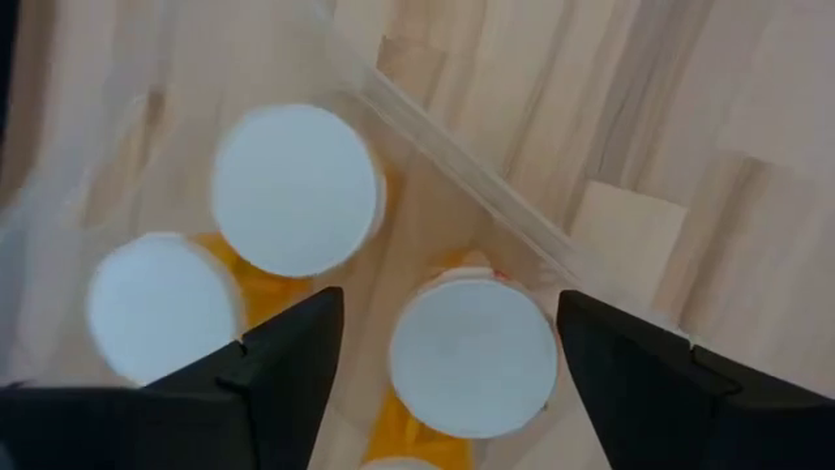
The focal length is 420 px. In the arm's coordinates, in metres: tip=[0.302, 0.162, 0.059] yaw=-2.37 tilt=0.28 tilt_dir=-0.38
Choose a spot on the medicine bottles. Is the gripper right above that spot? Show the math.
Medicine bottles: pixel (296, 191)
Where the gripper would land: (459, 312)
Error right in the picture ≈ -0.041 m
Error up in the picture ≈ 0.031 m
Picture right, in the arm's axes = (cos(yaw), sin(yaw)) = (cos(-2.37), sin(-2.37)) = (-0.717, -0.697)
Picture up, in the arm's axes = (-sin(yaw), cos(yaw)) = (0.697, -0.717)
Move = error right · picture right + error up · picture up = -0.041 · (-0.717, -0.697) + 0.031 · (0.697, -0.717) = (0.051, 0.006) m
New position = tip + move = (0.302, 0.162) + (0.051, 0.006) = (0.353, 0.168) m
Distance to move = √(0.051² + 0.006²) = 0.051 m
Lined up (within 0.02 m)? 0.051 ≥ 0.02, so no
